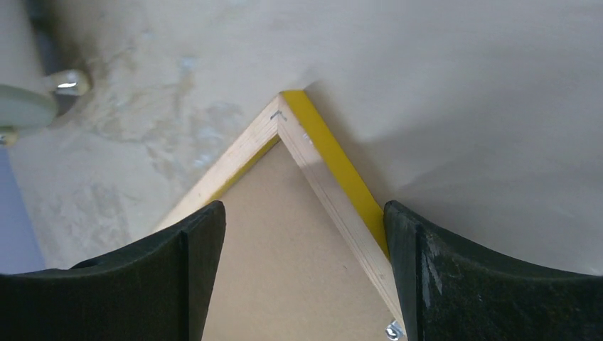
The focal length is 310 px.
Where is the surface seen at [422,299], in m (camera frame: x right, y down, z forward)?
(0.037, 0.040, 0.100)

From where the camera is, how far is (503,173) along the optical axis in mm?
121

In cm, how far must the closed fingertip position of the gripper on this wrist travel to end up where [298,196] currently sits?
2.8

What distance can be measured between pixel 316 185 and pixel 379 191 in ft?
0.102

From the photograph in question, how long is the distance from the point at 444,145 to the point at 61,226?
556 millimetres

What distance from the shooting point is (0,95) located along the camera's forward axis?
0.239 m

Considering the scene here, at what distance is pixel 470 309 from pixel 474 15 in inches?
4.04

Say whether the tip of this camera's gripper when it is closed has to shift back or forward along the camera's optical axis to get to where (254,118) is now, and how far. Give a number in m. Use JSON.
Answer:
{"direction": "forward", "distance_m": 0.038}

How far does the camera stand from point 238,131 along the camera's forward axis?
0.651ft

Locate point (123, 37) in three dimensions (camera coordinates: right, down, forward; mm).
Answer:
(-148, -112, 246)

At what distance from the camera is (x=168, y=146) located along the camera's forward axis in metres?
0.248

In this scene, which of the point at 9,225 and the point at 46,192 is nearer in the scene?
the point at 46,192

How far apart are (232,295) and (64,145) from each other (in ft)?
0.999

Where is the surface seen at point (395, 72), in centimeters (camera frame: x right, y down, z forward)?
(3.8, -4.5, 13.4)

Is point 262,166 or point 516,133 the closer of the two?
point 516,133

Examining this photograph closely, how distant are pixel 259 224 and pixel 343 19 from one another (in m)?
0.129

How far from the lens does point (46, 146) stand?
41.4cm

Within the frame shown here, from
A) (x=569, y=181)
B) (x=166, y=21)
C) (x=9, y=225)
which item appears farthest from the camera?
(x=9, y=225)

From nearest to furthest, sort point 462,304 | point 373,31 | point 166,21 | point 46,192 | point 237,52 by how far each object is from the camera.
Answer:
point 462,304 < point 373,31 < point 237,52 < point 166,21 < point 46,192

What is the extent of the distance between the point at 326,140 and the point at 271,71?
0.052 meters

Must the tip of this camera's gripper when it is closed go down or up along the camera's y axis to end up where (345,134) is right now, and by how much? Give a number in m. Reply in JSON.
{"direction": "up", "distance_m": 0.036}

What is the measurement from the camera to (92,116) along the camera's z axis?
0.312m

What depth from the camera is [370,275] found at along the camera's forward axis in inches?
5.87

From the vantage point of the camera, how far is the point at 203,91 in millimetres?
208

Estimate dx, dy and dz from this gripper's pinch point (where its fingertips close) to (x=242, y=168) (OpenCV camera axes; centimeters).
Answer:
(-3.7, -2.0, 3.8)

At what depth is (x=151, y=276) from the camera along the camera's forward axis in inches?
3.08

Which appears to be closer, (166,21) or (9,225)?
(166,21)
